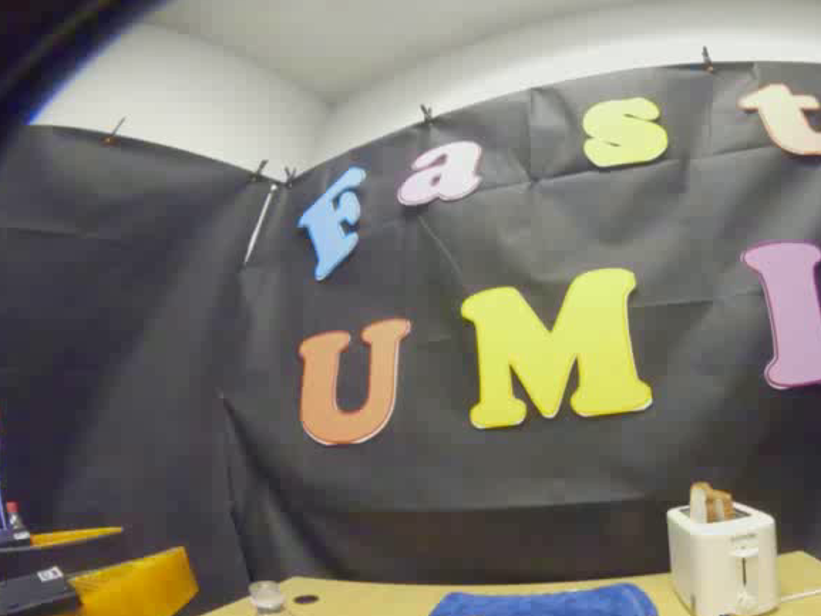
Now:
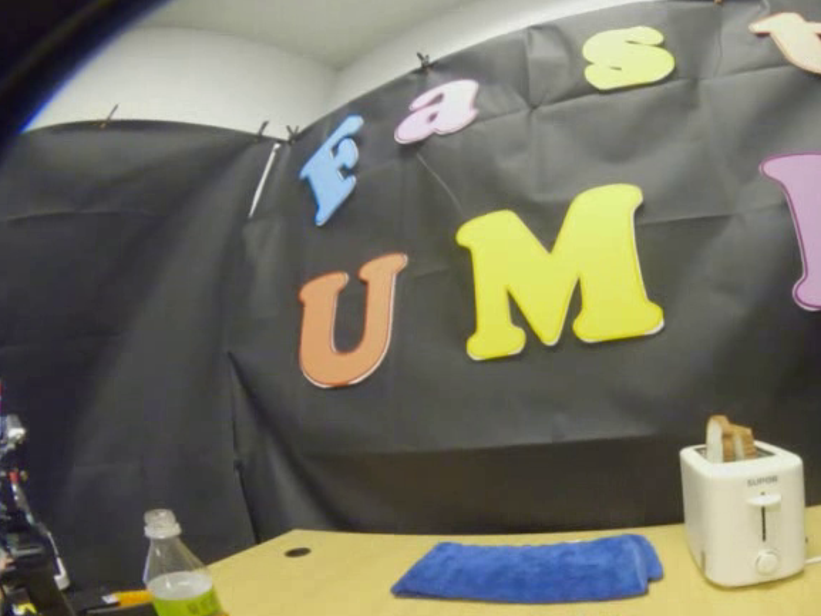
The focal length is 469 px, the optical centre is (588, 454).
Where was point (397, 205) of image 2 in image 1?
[400, 268]
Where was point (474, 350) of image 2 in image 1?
[478, 419]
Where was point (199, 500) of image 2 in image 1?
[196, 543]
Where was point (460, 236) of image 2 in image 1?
[464, 309]
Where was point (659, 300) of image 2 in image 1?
[648, 380]
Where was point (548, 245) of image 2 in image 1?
[548, 324]
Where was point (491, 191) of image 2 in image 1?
[494, 265]
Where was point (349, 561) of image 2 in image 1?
[362, 608]
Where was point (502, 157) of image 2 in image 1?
[505, 231]
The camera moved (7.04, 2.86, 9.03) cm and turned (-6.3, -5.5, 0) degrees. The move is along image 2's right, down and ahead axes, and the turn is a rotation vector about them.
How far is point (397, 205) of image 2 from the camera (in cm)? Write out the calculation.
Match in image 1: (400, 268)
Lens distortion: too large to triangulate
Depth by eye ≈ 79.0 cm
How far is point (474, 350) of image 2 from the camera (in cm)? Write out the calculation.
Match in image 1: (478, 419)
Lens distortion: too large to triangulate
Depth by eye ≈ 76.7 cm
